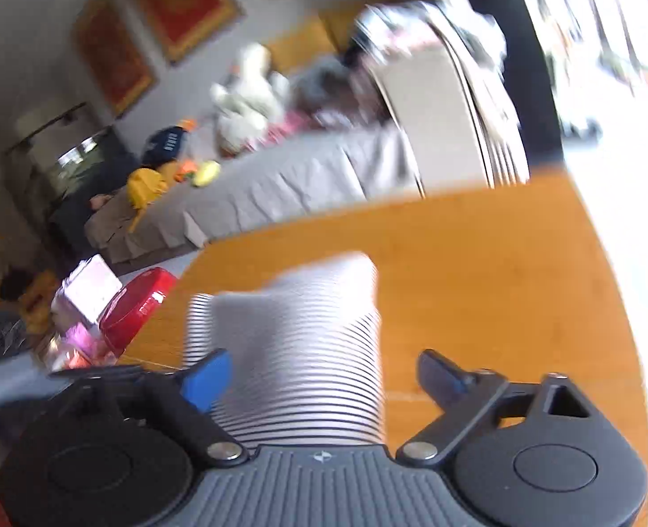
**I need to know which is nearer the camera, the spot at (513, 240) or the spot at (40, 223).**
Of the spot at (513, 240) and the spot at (40, 223), the shallower in depth is the spot at (513, 240).

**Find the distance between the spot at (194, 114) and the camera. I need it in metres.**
Along the camera's viewing axis, the spot at (194, 114) is 2.03 m out.

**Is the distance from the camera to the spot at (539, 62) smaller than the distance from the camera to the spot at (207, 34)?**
Yep.

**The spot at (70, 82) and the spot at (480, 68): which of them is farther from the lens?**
Comparing the spot at (70, 82) with the spot at (480, 68), the object at greater depth is the spot at (70, 82).

